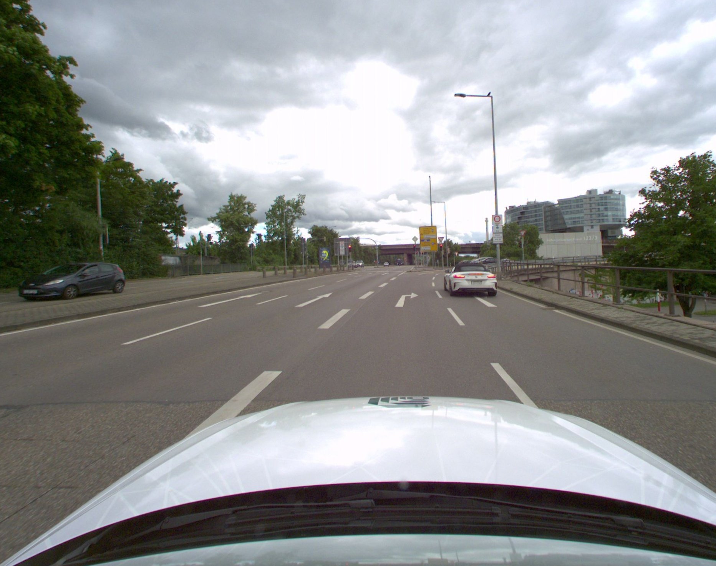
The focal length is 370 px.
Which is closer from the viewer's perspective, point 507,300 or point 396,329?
point 396,329

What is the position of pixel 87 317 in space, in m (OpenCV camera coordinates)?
(-7.21, 0.88, 10.90)

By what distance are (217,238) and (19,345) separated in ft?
144

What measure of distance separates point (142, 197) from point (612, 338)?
107ft

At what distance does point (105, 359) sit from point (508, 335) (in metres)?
6.91

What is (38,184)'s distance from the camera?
21.1m

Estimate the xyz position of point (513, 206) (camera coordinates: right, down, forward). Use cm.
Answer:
(923, -442, 2093)

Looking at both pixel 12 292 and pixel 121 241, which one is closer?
pixel 12 292

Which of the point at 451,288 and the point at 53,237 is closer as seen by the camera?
the point at 451,288

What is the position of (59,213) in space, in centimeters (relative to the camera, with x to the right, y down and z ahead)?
(-1734, -407, 2343)

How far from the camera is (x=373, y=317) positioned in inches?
387

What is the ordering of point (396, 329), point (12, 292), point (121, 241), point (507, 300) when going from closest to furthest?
point (396, 329), point (507, 300), point (12, 292), point (121, 241)

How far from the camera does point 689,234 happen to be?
74.6 feet

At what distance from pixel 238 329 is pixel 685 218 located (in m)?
28.9

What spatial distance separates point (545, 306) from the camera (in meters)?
11.5

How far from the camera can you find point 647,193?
26156mm

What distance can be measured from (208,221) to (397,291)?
39084mm

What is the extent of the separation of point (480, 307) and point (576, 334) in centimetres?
423

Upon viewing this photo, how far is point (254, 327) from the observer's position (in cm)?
891

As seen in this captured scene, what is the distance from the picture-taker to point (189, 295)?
15.5m

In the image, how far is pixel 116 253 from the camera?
90.1 ft

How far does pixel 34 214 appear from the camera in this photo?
25150mm

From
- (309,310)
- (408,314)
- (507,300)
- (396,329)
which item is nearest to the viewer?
(396,329)
